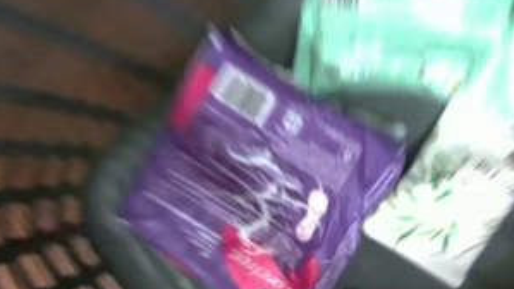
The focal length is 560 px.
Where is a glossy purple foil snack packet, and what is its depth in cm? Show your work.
Location: (269, 174)
Opposite edges: (165, 127), (354, 250)
Span in the image = √((354 − 165)² + (250 − 127)²) = 225 px
True span ≈ 12.2 cm
Distance = focal length × true span / span in the image = 560 × 12.2 / 225 = 30.4 cm
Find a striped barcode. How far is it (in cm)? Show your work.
Location: (238, 92)
Opposite edges: (217, 77), (269, 110)
Span in the image = √((269 − 217)² + (110 − 77)²) = 62 px
True span ≈ 3.4 cm
Distance = focal length × true span / span in the image = 560 × 3.4 / 62 = 30.7 cm
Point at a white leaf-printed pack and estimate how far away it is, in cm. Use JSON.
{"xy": [440, 215], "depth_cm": 30.9}
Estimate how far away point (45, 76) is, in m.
0.256
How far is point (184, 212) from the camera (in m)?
0.303
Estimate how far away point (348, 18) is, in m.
0.330
